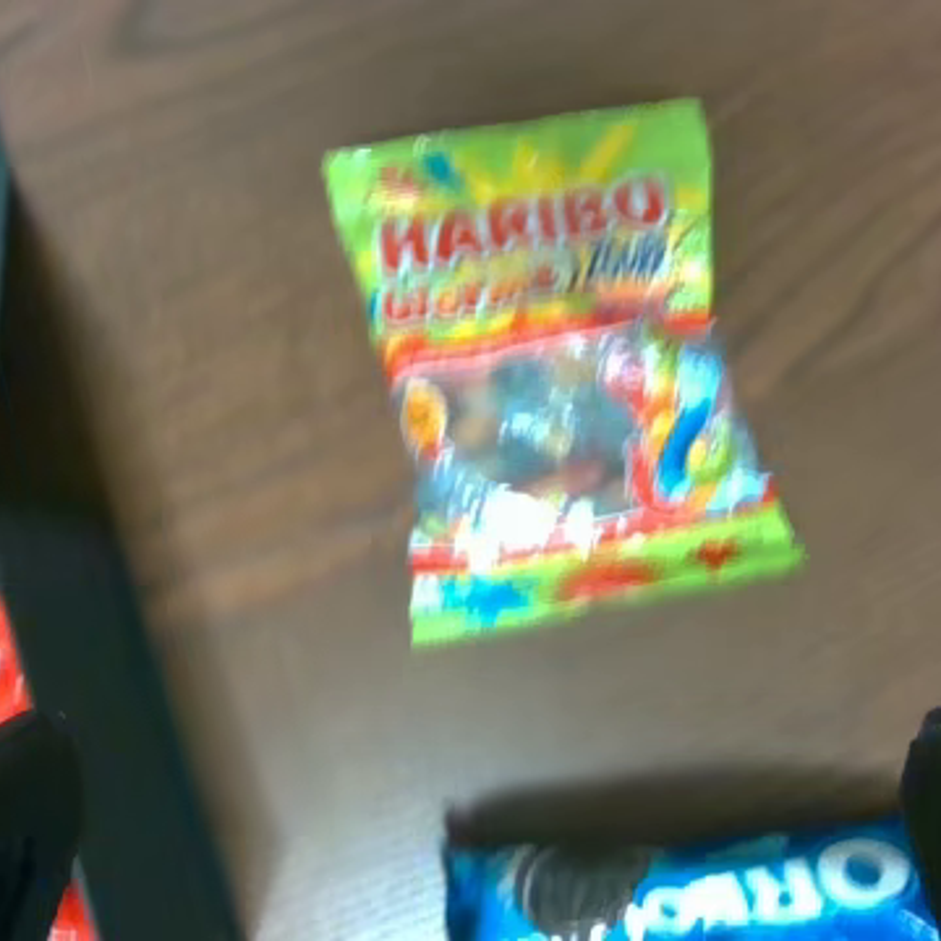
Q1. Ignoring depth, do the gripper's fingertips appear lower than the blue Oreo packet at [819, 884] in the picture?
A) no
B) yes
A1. A

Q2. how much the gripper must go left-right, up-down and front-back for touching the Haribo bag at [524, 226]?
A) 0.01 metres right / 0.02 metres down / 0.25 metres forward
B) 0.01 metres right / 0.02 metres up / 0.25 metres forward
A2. B

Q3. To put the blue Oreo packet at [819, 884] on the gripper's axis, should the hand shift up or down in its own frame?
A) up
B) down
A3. B

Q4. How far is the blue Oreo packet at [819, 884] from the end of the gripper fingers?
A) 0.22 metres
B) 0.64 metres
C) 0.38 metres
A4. A

